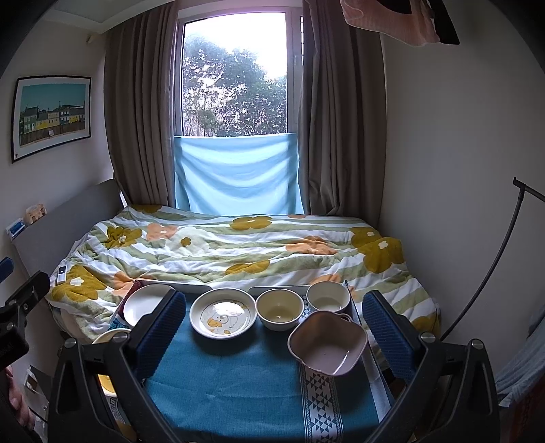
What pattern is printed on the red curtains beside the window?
The curtains beside the window are plain and brownish-grey, not red or patterned.
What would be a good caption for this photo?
A robot gripper reaches toward dishes on a blue cloth in a bedroom with a tall window.
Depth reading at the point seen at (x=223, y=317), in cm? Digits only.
47.9
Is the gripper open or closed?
It's open.
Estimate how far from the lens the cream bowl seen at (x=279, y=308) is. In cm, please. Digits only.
51.3
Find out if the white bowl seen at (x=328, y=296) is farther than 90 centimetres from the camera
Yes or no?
No
